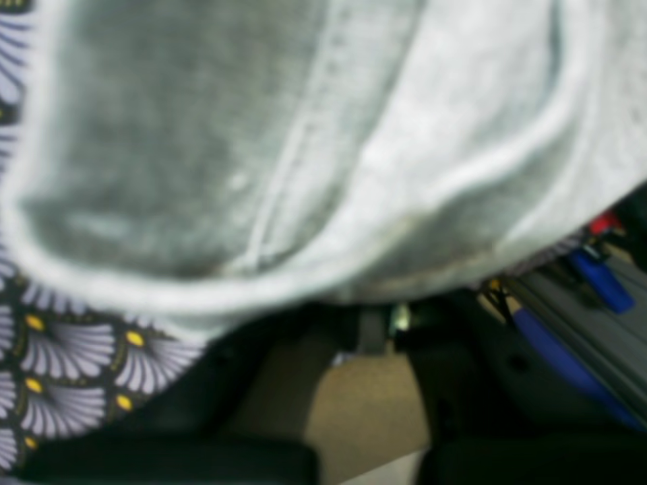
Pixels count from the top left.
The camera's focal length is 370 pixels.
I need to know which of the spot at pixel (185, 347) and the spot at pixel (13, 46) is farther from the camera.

Of the spot at pixel (185, 347) and the spot at pixel (13, 46), the camera is farther from the spot at pixel (185, 347).

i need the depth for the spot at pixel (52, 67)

The distance from the camera to the spot at pixel (52, 67) is 8.9 centimetres.

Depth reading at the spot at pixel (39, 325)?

Along the camera's viewing axis, the spot at pixel (39, 325) is 12.6 centimetres out.

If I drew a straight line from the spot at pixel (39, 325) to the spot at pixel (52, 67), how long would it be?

Straight-line distance, the spot at pixel (39, 325) to the spot at pixel (52, 67): 8.1 centimetres.

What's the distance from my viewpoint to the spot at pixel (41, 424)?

The spot at pixel (41, 424) sits 14.0 centimetres from the camera.

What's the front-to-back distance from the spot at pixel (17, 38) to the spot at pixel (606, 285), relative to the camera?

The difference in camera distance, the spot at pixel (606, 285) minus the spot at pixel (17, 38), is 7.1 centimetres.

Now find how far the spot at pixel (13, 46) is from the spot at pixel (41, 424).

The direct distance between the spot at pixel (41, 424) and the spot at pixel (13, 46) works out to 12.3 centimetres.

